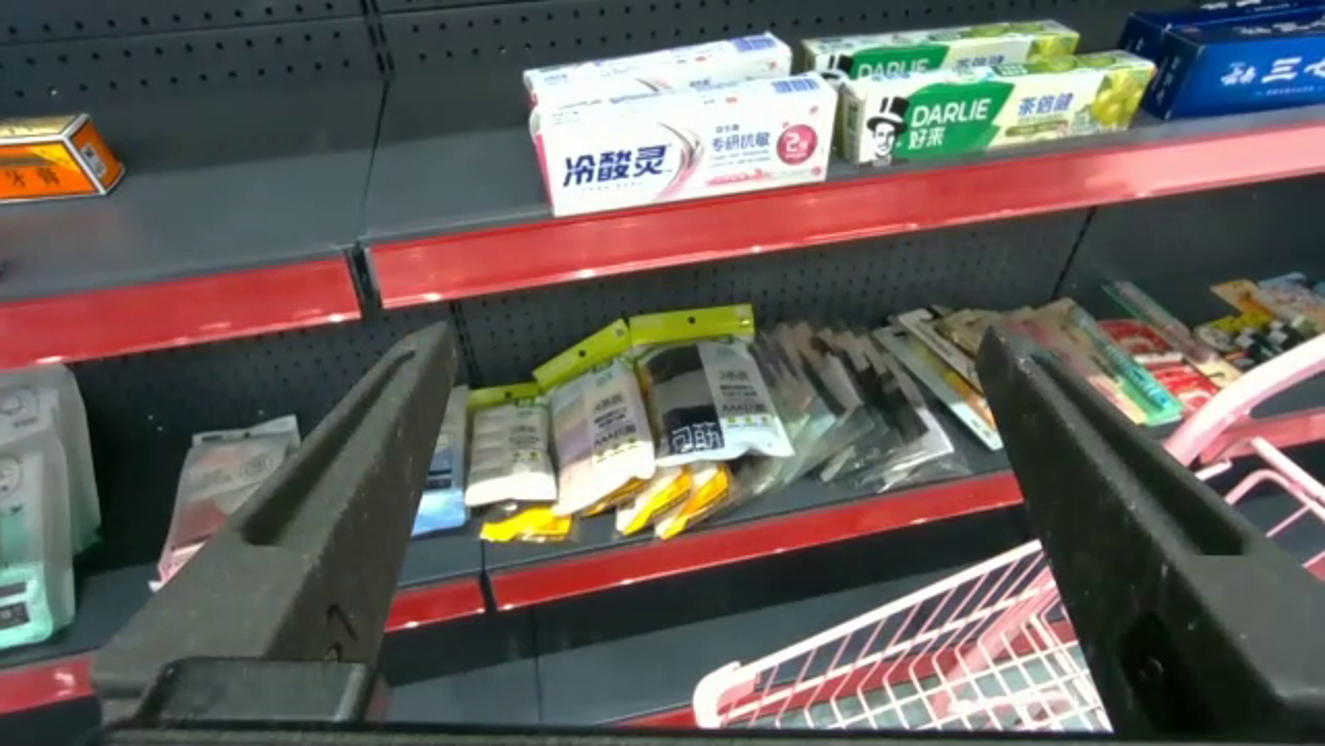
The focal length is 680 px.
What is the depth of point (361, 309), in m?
0.444
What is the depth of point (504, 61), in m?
0.650
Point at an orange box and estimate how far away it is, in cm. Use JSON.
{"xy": [56, 162], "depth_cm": 46.7}
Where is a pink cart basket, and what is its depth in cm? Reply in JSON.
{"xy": [959, 660], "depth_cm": 105.5}
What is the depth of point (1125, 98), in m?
0.506
